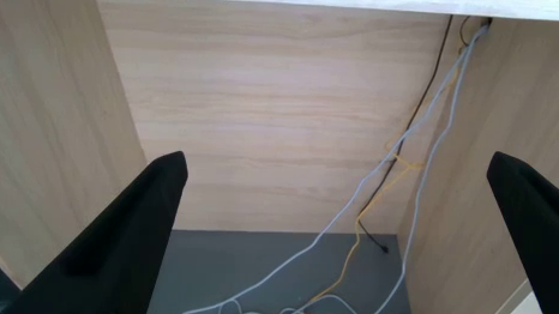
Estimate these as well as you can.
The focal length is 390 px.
**Compute the depth of the spot at x=374, y=276 in camera coordinates.**
1158 mm.

**Is the spot at x=283, y=305 more distant from the camera than 1900 mm?**
No.

**the spot at x=53, y=65 or the spot at x=546, y=125 nearer to camera**
The spot at x=546, y=125.

**For my depth test, please say which of the spot at x=397, y=97 and the spot at x=89, y=6 is the farther object.**
The spot at x=397, y=97.

**Estimate how far from the lens the spot at x=464, y=70 is.**
823 mm.

**What distance separates the spot at x=53, y=65 from the spot at x=546, y=125?**
780 mm.

